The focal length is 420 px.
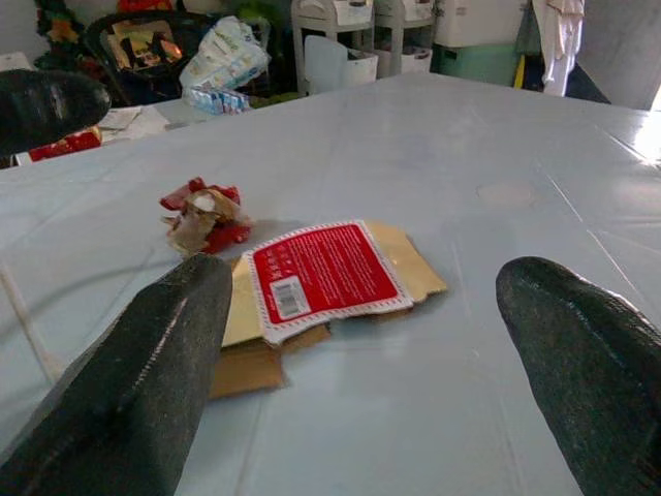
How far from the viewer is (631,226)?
1.076 ft

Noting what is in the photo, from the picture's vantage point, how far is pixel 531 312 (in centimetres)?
9.0

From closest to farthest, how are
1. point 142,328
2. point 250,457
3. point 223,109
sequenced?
1. point 142,328
2. point 250,457
3. point 223,109

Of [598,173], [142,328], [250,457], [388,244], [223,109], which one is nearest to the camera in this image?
[142,328]

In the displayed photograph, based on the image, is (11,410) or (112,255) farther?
(112,255)

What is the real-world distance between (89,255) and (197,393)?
270 mm

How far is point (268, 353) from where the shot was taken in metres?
0.215

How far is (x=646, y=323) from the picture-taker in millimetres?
69

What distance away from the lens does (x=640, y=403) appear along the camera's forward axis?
0.198ft

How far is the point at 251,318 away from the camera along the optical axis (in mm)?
228

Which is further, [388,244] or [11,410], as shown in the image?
[388,244]

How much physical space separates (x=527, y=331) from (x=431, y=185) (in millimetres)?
306

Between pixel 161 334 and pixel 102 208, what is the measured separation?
0.338 m

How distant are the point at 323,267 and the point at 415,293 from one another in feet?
0.192

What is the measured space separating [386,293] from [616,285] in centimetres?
15.7

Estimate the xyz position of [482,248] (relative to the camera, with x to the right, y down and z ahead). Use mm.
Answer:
(109, 4, 305)

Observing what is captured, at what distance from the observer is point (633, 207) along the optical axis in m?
0.353

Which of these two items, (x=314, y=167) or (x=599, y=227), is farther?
(x=314, y=167)

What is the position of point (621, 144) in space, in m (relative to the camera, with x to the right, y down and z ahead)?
(0.320, -0.110, 0.465)

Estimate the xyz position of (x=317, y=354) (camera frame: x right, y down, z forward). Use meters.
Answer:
(-0.009, 0.060, 0.224)

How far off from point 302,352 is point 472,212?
0.198 meters

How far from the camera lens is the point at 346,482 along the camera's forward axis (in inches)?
6.71

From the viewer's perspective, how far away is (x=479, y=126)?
0.514m
